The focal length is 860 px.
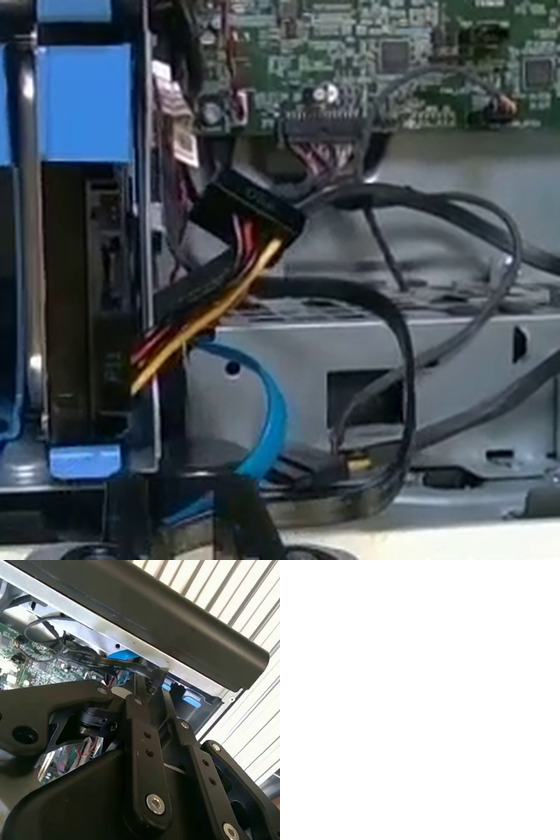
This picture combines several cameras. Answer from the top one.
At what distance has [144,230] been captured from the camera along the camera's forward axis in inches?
7.98

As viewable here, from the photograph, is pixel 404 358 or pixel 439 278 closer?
pixel 404 358

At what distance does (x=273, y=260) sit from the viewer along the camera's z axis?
0.203 metres

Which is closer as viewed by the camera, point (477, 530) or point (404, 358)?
point (477, 530)

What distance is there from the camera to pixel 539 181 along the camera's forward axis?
1.246 ft

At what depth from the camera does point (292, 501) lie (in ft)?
0.684

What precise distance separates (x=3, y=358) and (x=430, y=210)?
0.178 metres

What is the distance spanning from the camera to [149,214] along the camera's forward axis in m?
0.203

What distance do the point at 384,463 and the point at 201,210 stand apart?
99 millimetres

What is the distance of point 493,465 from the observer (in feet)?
0.914

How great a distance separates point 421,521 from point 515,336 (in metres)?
0.091

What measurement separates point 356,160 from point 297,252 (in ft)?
0.145

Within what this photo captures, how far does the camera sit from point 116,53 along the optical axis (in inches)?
7.50

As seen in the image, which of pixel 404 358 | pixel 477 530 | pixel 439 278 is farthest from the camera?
pixel 439 278

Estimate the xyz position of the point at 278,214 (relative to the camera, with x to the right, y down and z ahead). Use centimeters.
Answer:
(-0.1, -1.5, 19.7)

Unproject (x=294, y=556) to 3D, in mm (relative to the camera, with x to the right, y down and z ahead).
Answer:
(2, 40, 128)

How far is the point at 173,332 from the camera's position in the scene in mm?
200

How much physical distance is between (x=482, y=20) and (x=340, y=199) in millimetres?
90

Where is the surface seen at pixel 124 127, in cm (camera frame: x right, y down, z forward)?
(-3.5, -3.5, 19.3)

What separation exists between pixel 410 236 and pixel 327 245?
0.035 m

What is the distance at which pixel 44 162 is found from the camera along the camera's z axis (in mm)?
194

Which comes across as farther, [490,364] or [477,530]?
[490,364]

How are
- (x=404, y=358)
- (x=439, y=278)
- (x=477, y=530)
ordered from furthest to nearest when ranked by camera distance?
1. (x=439, y=278)
2. (x=404, y=358)
3. (x=477, y=530)
